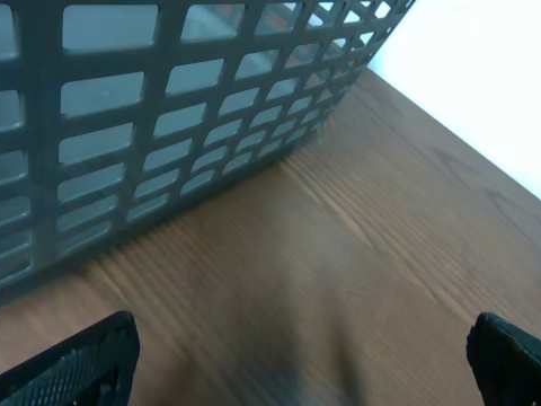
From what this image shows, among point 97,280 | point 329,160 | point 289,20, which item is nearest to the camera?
point 289,20

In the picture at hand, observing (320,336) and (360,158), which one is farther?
(360,158)

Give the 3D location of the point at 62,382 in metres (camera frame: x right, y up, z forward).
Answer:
(-0.038, -0.033, 0.070)

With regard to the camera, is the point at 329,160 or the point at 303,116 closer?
the point at 303,116

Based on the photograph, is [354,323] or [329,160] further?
[329,160]

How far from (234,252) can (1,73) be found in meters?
0.20

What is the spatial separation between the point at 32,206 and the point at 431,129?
0.53 meters

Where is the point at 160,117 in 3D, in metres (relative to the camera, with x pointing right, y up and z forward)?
(-0.049, 0.038, 0.168)

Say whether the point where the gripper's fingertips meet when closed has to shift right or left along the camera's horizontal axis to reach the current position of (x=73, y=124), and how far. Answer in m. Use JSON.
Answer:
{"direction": "left", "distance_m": 0.068}

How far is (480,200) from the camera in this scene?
455 millimetres

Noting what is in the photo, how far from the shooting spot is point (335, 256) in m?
0.30

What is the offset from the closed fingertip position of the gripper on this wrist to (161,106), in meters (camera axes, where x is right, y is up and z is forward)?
(-0.048, 0.070, 0.046)

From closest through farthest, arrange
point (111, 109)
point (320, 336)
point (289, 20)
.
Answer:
point (111, 109)
point (289, 20)
point (320, 336)

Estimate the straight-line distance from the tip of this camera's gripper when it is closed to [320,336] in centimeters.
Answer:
17.0

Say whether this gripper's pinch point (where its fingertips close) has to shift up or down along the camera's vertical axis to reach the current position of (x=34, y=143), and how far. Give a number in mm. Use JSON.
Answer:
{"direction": "up", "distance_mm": 51}

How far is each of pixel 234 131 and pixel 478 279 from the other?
0.29 meters

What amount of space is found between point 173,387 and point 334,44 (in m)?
0.21

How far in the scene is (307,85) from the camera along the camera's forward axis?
23.3cm

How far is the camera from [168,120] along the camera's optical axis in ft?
0.56

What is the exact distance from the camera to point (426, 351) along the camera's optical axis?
27.5 centimetres

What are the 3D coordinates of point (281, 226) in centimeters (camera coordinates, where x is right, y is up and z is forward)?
(0.9, -1.9, 30.3)

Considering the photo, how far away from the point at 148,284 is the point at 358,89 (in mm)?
418

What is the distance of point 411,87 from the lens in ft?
1.89

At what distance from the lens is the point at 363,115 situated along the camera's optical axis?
1.575 feet

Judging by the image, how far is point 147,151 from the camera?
0.16 m

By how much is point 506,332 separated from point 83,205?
15.7 cm

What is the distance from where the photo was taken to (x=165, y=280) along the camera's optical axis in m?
0.24
